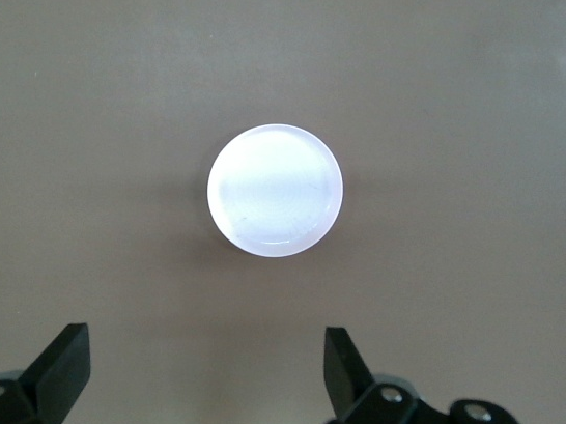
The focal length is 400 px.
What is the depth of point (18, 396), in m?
0.106
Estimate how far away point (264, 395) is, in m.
0.623
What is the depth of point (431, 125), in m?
0.551
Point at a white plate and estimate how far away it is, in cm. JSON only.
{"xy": [274, 188], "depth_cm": 56.4}
